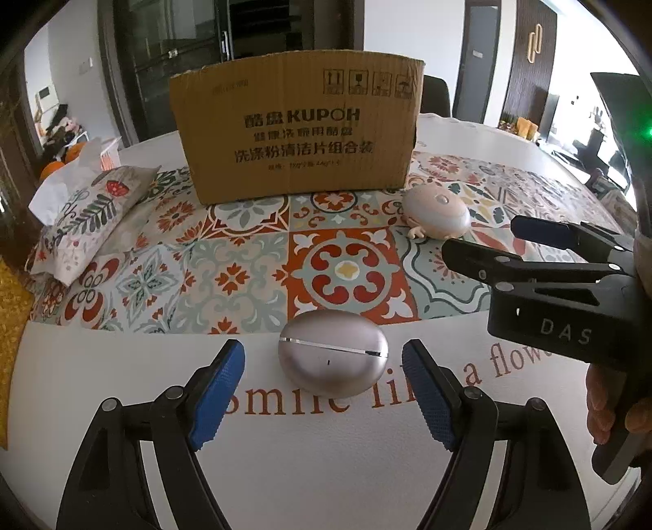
Width of the silver egg-shaped metal case greater than 0.03 m? (yes/no)
Yes.
In this picture, how far from the camera is the counter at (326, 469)? Answer in meters.
0.110 m.
Looking at this photo, what's the depth of the silver egg-shaped metal case? Answer in meters.
0.126 m.
